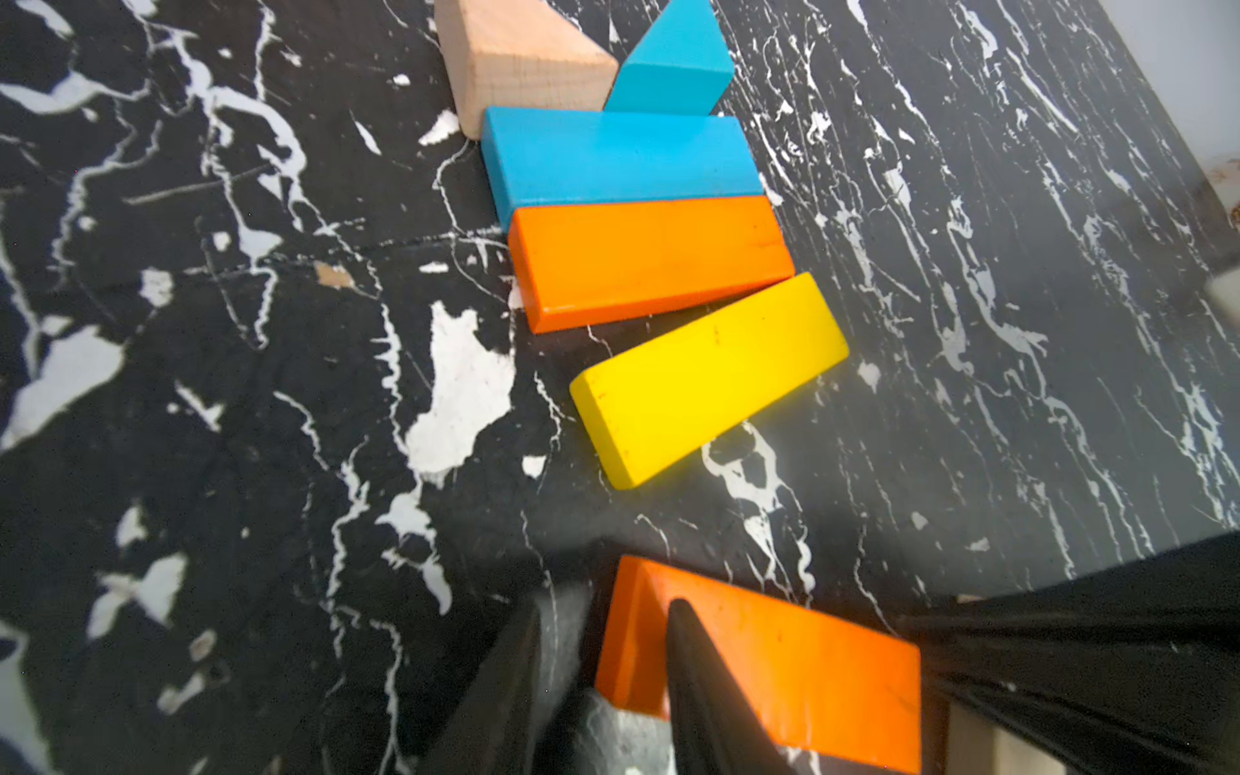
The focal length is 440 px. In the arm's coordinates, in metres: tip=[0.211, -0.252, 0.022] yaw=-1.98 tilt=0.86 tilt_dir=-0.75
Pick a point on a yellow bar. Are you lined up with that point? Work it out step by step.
Yellow bar: at (708, 379)
Spot straight below the gripper: (604, 621)
Gap right in the image ≈ 0.029 m
Gap up in the image ≈ 0.055 m
Image right, in the arm's axes = (cos(yaw), sin(yaw)) = (cos(-1.98), sin(-1.98)) = (-0.398, -0.917)
Image up, in the arm's axes = (-sin(yaw), cos(yaw)) = (0.917, -0.398)
Move = gap right × image right + gap up × image up = 0.029 × (-0.398, -0.917) + 0.055 × (0.917, -0.398) = (0.039, -0.048) m
Target = tip + move = (0.211, -0.252) + (0.039, -0.048) = (0.250, -0.300) m
Length of the move = √(0.039² + (-0.048)²) = 0.062 m
Lined up (within 0.02 m)? 0.062 ≥ 0.02, so no
